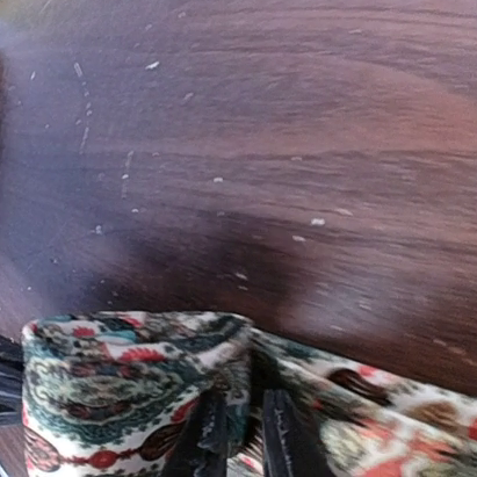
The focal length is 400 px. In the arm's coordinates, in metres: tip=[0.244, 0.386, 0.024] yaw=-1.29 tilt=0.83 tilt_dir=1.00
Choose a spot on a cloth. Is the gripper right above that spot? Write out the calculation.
Cloth: at (114, 381)
Where the gripper would land: (244, 407)
Error right in the picture ≈ -0.009 m
Error up in the picture ≈ 0.013 m
Picture right, in the arm's axes = (cos(yaw), sin(yaw)) = (cos(-1.29), sin(-1.29)) = (0.277, -0.961)
Picture up, in the arm's axes = (-sin(yaw), cos(yaw)) = (0.961, 0.277)
Move = error right * picture right + error up * picture up = -0.009 * (0.277, -0.961) + 0.013 * (0.961, 0.277) = (0.010, 0.012) m
New position = tip + move = (0.244, 0.386) + (0.010, 0.012) = (0.254, 0.398) m
Length of the move = sqrt(0.010^2 + 0.012^2) = 0.016 m
Lined up (within 0.02 m)? 0.016 < 0.02, so yes
